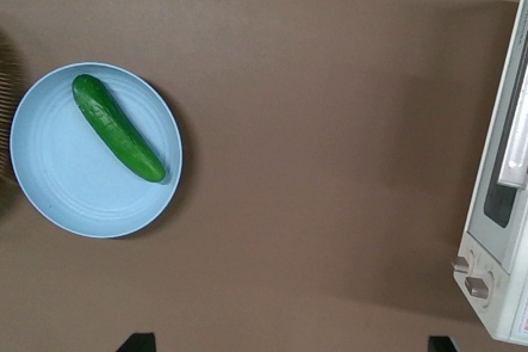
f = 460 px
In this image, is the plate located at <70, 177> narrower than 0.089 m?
no
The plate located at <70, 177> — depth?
0.613 m
